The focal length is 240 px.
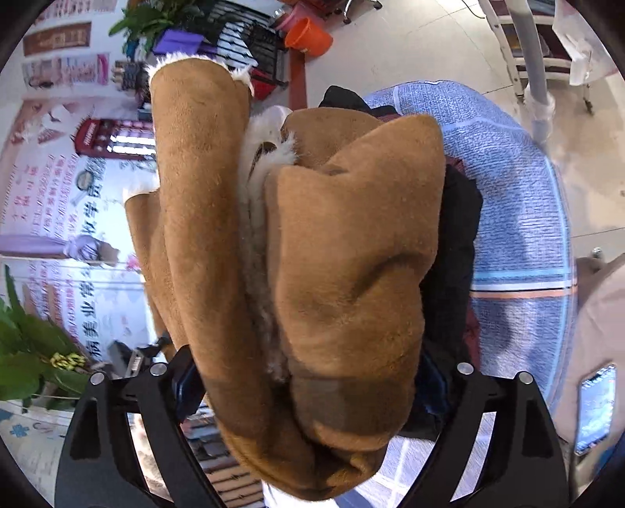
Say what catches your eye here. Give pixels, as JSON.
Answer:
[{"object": "wall poster", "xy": [59, 219]}, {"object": "dark clothes", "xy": [453, 250]}]

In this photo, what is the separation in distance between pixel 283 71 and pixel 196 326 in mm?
2202

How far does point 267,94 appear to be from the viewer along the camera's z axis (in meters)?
1.833

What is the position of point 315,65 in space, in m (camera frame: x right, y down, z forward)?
(0.017, -1.527, 1.526)

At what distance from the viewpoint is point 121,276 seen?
205.5cm

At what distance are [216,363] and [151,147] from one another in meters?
3.186

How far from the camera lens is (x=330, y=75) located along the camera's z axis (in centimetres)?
139.2

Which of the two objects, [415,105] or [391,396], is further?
[415,105]

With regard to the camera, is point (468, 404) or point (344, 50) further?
point (344, 50)

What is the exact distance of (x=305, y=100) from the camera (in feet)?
5.139

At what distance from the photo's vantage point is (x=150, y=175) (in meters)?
2.303

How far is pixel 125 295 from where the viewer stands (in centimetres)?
206.1

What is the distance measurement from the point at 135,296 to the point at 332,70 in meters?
2.940

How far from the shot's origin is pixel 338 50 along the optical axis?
4.291ft

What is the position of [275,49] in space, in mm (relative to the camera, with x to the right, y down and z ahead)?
(-335, -1798, 1546)

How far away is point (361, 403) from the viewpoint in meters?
0.073

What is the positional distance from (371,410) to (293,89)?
6.415 ft

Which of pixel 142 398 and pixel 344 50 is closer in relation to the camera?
pixel 142 398
